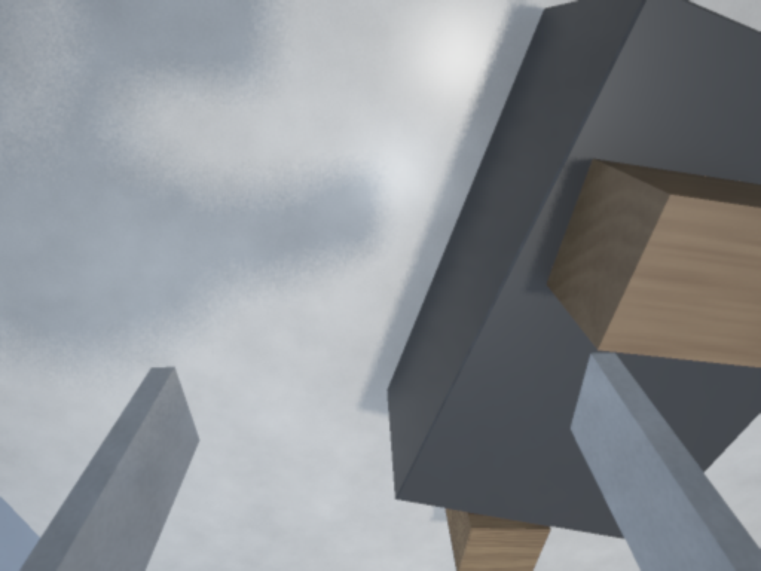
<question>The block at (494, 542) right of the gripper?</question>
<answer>Yes.</answer>
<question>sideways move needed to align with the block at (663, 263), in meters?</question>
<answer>It's 0.070 meters right.</answer>
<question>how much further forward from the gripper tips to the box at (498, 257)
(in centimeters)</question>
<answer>8.3 centimeters or so.</answer>
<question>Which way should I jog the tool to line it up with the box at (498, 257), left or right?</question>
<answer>Right.</answer>
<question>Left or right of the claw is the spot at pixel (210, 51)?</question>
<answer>For the spot at pixel (210, 51), it's left.</answer>
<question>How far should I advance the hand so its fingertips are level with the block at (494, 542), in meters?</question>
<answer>The block at (494, 542) is 0.091 meters ahead.</answer>
